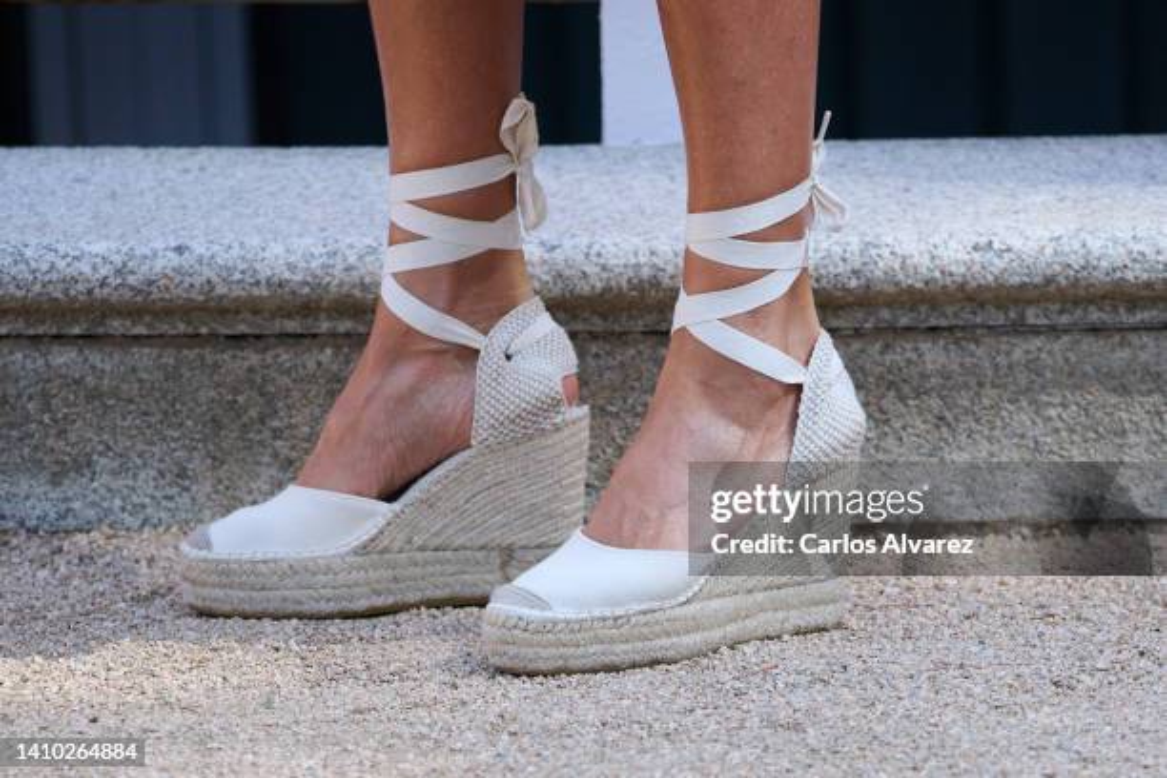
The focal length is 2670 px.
[request] How do the ribbon bow knot at <523, 157> and the wedge heel at <418, 538> compare in size? Which is bigger? Reply in plain English.
[reply] For the ribbon bow knot at <523, 157> versus the wedge heel at <418, 538>, the larger object is the wedge heel.
[request] how far is the wedge heel at <418, 538> from the white espadrille wedge sandal at <666, 584> in real life
Reply in plain English.
[reply] Straight-line distance, the white espadrille wedge sandal at <666, 584> to the wedge heel at <418, 538>: 0.18 m.
[request] The white espadrille wedge sandal at <666, 584>, length end to end? Reply in plain English.
[reply] Taking its longest dimension, the white espadrille wedge sandal at <666, 584> measures about 0.29 m.
